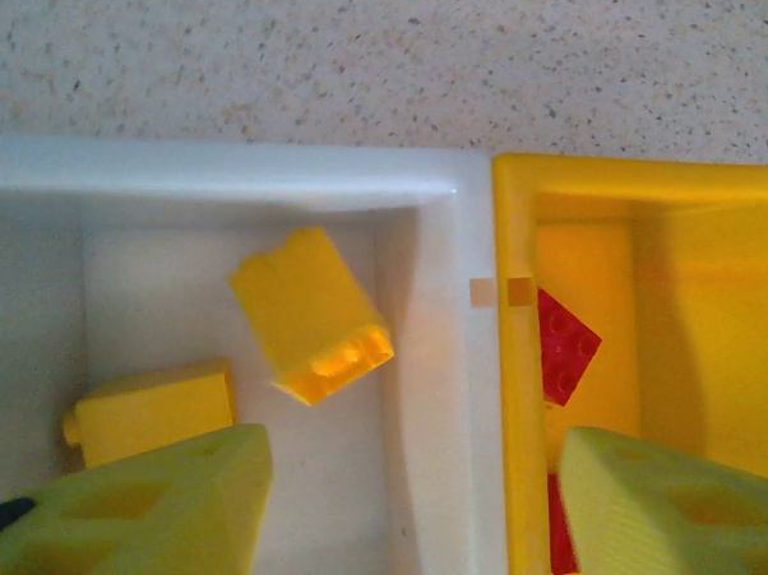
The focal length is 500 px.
Prompt: If someone crossed the red lego located at <565, 342> over to the gripper's opposite side, would it move left or right as seen by the camera?
Response: left

Prompt: From which side should air be blown at the yellow container located at <639, 174> to move it toward the photo's middle, right or left?
Response: right

Prompt: Taking min over x of the image's centre point and the red lego located at <565, 342>, which would be picked, the object or the centre?
Response: the centre

